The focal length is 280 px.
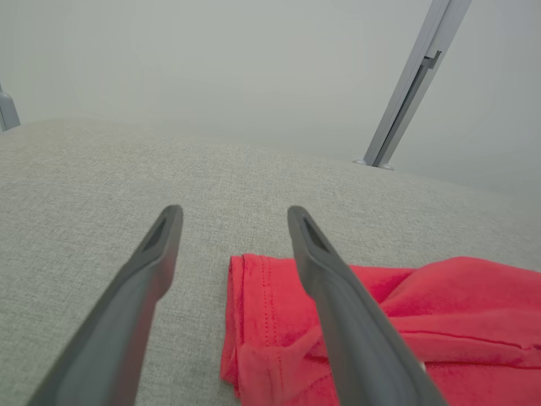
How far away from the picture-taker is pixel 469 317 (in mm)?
170

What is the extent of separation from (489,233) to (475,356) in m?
0.20

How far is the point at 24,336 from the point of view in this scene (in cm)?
13.9

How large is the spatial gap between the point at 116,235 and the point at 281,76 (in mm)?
526

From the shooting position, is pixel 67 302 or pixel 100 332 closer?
pixel 100 332

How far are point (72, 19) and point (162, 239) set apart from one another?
76.9 centimetres

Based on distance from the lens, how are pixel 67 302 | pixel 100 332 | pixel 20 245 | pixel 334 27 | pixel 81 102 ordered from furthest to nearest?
pixel 81 102 → pixel 334 27 → pixel 20 245 → pixel 67 302 → pixel 100 332

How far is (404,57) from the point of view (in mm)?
574

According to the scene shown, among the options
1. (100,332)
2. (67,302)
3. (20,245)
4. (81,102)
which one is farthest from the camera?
(81,102)

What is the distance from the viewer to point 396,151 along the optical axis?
707 mm

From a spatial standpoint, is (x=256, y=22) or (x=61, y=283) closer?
(x=61, y=283)

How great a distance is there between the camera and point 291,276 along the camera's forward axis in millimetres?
183

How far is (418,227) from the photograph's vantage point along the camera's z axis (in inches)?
11.43

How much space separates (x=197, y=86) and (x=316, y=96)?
0.912 feet

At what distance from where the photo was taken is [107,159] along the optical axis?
0.29 meters

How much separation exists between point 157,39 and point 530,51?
76.4 centimetres

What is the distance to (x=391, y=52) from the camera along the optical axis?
57.0 cm

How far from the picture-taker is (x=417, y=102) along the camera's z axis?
0.63 meters

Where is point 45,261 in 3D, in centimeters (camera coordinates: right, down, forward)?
(-15.6, 4.2, 17.6)

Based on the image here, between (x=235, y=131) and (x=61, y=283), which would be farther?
(x=235, y=131)

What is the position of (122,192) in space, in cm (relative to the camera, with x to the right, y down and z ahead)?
(-14.0, -1.0, 24.8)

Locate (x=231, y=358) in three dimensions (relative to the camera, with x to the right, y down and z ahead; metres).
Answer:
(-0.020, 0.082, 0.146)

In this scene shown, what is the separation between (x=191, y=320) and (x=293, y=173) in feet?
0.71
